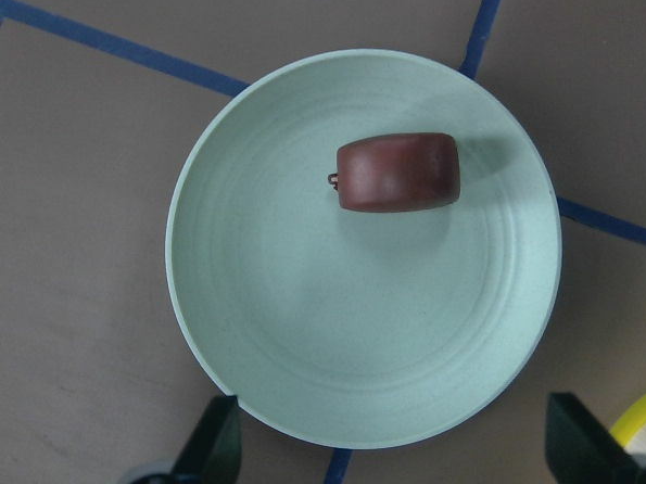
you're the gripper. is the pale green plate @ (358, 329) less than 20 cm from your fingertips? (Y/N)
Y
